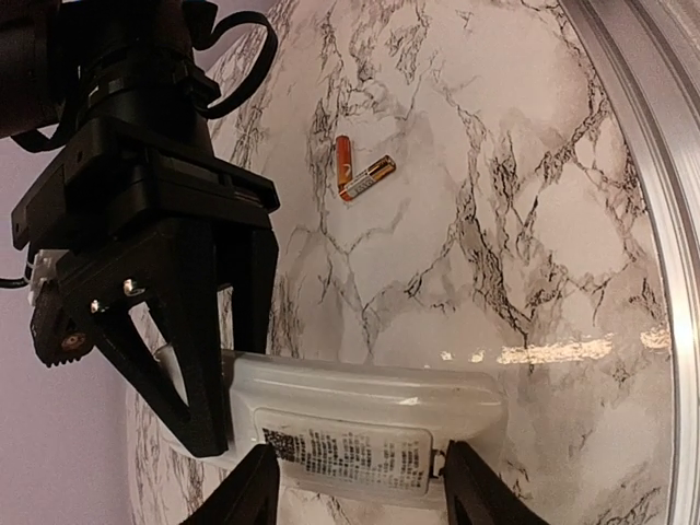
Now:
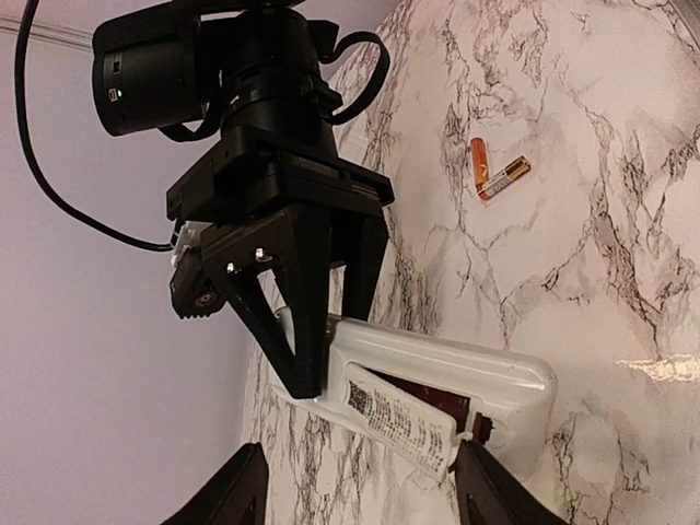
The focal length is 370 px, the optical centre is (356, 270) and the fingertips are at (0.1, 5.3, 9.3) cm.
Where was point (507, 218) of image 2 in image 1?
[369, 220]
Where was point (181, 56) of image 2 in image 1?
[31, 44]
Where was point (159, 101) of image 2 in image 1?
[6, 101]
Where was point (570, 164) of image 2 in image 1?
[437, 165]
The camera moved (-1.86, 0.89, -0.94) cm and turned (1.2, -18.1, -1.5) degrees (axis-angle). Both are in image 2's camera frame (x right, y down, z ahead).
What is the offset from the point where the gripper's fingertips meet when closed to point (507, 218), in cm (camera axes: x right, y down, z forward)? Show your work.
Same point in image 1: (369, 220)
Lens distortion: too large to triangulate
Depth ~ 23.3 cm
Right of the camera ~ 10.1 cm
Down from the camera ~ -3.5 cm
Offset = (right, down, depth) - fingertips = (10.1, -3.5, 23.3) - (0.1, 5.3, 9.3) = (10.0, -8.8, 14.0) cm
Between the fingers? no
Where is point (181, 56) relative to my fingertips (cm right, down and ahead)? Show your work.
Same point in image 1: (31, 44)
Lens distortion: too large to triangulate
Depth ~ 14.9 cm
Right of the camera ~ -8.8 cm
Down from the camera ~ -10.7 cm
Offset = (right, down, depth) - fingertips = (-8.8, -10.7, 14.9) - (0.1, 5.3, 9.3) = (-8.9, -16.0, 5.6) cm
Between the fingers? no
